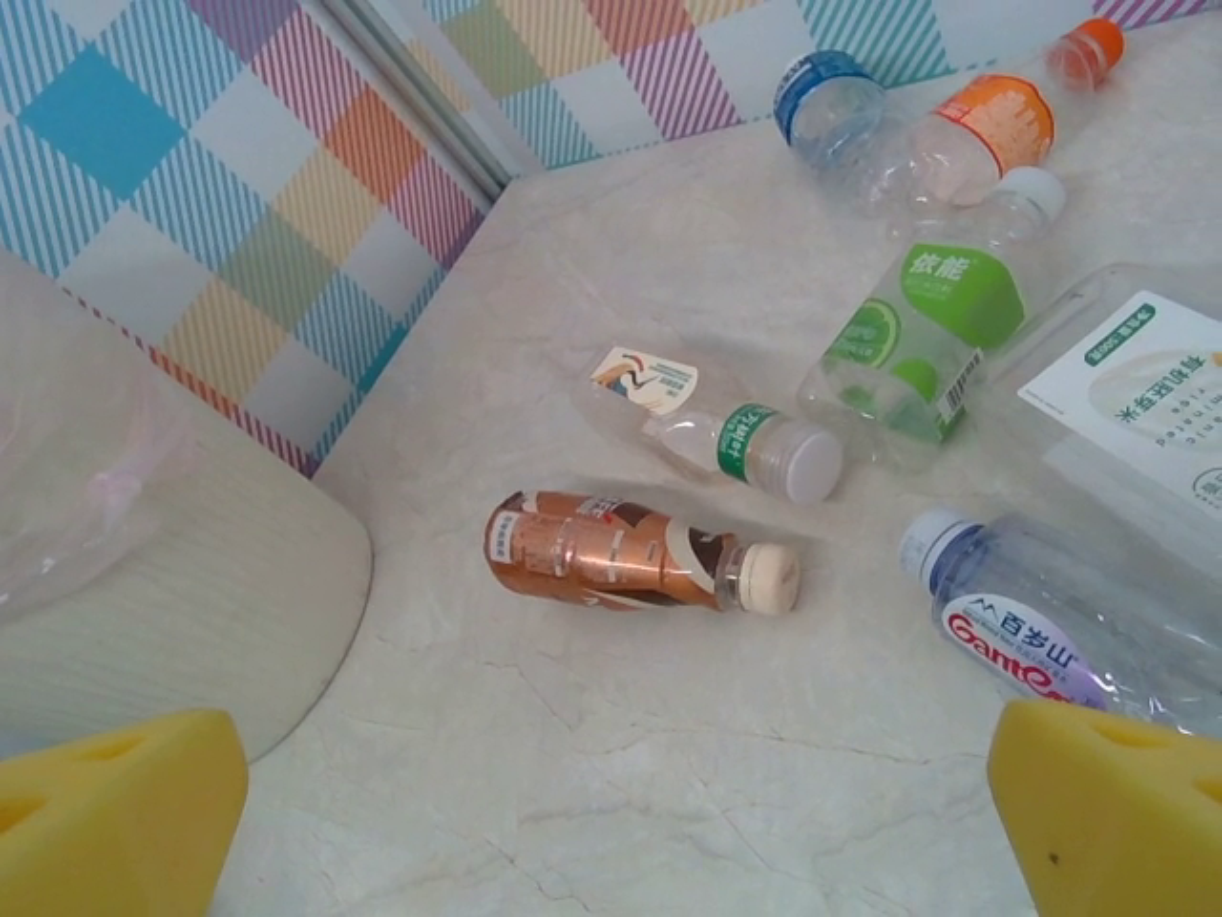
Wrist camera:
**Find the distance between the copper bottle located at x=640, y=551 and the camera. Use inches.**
14.3 inches

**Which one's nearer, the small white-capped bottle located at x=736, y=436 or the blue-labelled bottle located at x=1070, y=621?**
The blue-labelled bottle

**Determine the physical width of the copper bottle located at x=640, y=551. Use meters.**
0.050 meters

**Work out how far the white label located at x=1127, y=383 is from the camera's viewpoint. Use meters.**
0.268 meters

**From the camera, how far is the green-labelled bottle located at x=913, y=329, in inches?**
13.1 inches

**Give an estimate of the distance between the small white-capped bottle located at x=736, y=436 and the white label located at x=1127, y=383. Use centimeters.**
15.9 centimeters

